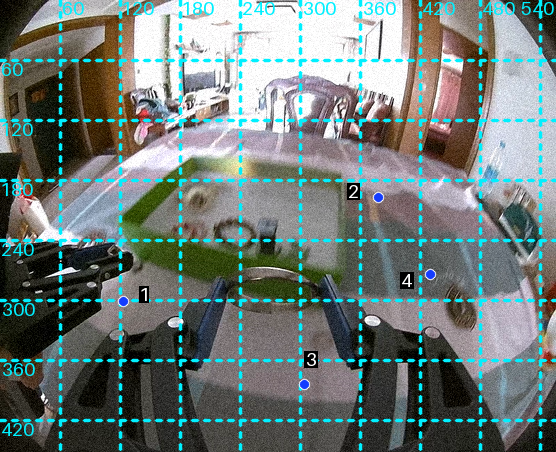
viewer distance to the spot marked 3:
164 millimetres
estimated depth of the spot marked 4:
262 millimetres
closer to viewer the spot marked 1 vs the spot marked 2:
The spot marked 1
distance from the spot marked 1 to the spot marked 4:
440 millimetres
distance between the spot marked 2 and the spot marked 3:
385 millimetres
